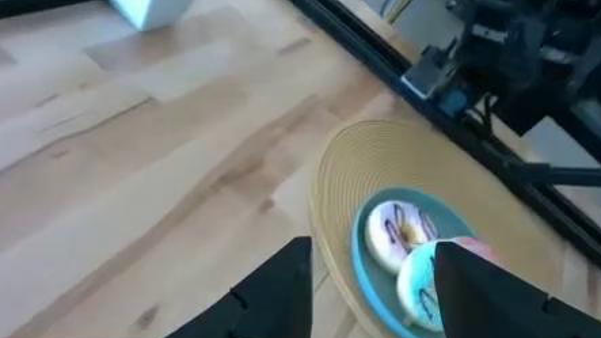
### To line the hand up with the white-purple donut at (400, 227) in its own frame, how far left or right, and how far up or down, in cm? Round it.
right by 5 cm and down by 14 cm

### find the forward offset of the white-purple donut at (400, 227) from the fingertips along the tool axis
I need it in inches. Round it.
around 12 in

